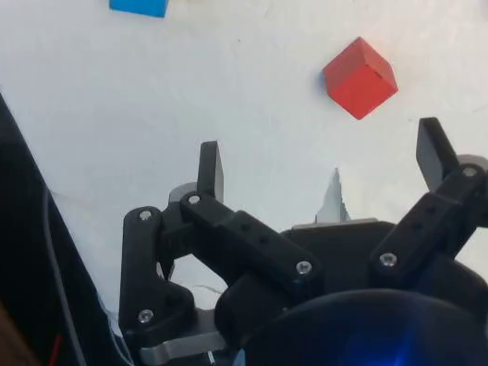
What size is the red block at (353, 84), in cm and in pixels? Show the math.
True size ≈ 6.5 cm
Edges: (335, 101), (383, 59)
Size in pixels = √((383 - 335)² + (101 - 59)²) = 64 px
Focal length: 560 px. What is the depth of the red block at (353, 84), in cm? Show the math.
Distance from the camera = focal length · true size / size in pixels = 560 · 6.5 / 64 = 56.9 cm
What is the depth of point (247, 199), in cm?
73.0
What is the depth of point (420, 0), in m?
0.535
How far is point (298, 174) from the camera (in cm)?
69.7
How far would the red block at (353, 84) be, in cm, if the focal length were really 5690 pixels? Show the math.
Distance from the camera = focal length · true size / size in pixels = 5690 · 6.5 / 64 = 577.9 cm
